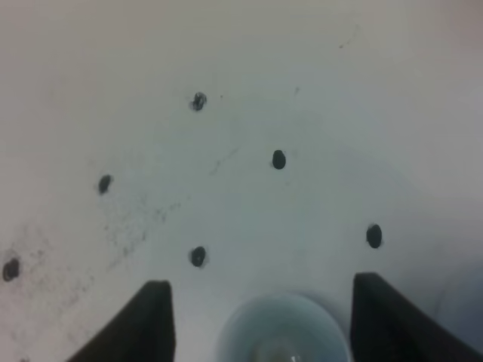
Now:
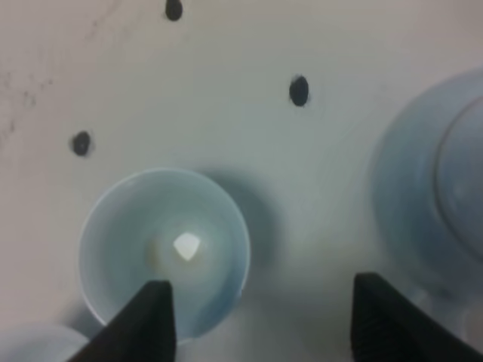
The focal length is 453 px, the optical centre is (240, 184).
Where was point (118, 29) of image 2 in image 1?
[234, 170]
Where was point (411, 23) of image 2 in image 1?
[462, 195]
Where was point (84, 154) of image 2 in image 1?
[200, 265]
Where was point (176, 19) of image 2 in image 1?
[280, 168]
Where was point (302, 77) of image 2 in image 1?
[376, 225]
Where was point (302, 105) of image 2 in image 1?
[377, 247]
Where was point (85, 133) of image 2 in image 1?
[201, 248]
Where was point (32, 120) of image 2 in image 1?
[161, 233]
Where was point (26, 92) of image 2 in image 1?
[159, 210]
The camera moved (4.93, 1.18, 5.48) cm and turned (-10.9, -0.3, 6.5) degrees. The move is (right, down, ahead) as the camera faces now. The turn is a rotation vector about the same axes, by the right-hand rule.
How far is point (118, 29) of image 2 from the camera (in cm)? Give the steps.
Same point in image 1: (234, 170)
Lens distortion: small
Without the rotation = (234, 170) rotated by (10.9, 0.3, -6.5) degrees = (230, 83)
Shift in x = 230 − 118 = 112 px
Pixels from centre = 230 − 240 = -10 px
Depth = (focal length × move right − pixels from centre × move ahead) / shift = (453 × 4.93 − (-10) × 5.48) / 112 = (2233.29 − (-54.8)) / 112 = 2288.09 / 112 = 20.4 cm
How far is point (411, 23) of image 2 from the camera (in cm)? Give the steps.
Same point in image 1: (462, 195)
Lens distortion: small
Without the rotation = (462, 195) rotated by (10.9, 0.3, -6.5) degrees = (464, 82)
Shift in y = 82 − 23 = 59 px
Pixels from centre = 82 − 184 = -102 px
Depth = (focal length × move down − pixels from centre × move ahead) / shift = (453 × 1.18 − (-102) × 5.48) / 59 = (534.54 − (-558.96)) / 59 = 1093.5 / 59 = 18.5 cm
